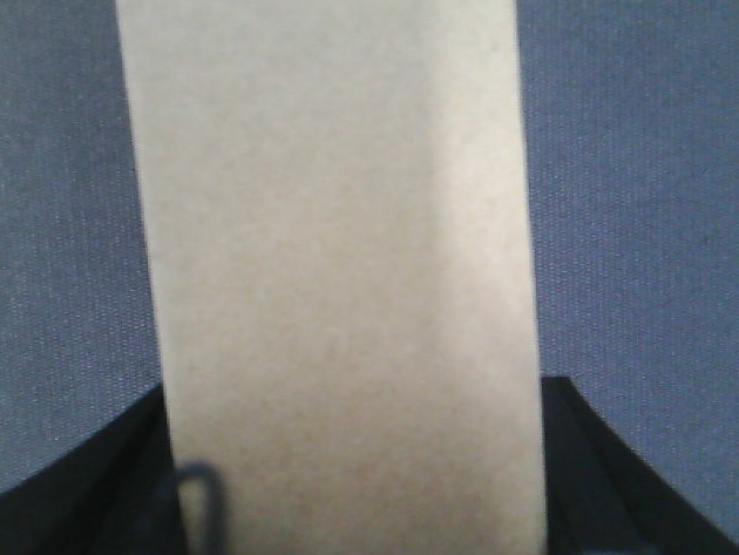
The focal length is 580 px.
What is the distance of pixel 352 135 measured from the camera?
7.1cm

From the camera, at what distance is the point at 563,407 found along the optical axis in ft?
0.31

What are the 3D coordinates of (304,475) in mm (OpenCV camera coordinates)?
(-8, 25, 74)

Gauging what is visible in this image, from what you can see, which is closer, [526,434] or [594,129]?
[526,434]

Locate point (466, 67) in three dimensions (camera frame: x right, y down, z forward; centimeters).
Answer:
(1.2, -2.6, 7.1)

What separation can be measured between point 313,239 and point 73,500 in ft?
0.14

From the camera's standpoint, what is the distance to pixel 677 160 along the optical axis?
0.758ft

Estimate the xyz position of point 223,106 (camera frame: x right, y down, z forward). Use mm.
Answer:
(-18, -22, 72)

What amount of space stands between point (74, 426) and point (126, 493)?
195mm

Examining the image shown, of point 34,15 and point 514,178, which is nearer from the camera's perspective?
point 514,178

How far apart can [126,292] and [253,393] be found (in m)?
0.18

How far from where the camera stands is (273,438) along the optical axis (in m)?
0.07

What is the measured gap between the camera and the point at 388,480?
75mm

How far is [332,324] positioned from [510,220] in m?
0.03

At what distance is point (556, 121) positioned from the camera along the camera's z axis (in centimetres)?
22.9

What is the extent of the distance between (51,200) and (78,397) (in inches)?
3.28

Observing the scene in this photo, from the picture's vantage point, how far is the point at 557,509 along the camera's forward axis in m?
0.07

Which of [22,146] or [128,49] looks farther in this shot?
[22,146]

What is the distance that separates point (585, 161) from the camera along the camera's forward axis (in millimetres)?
231

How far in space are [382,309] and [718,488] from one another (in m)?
0.24

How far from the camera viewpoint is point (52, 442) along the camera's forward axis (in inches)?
9.75
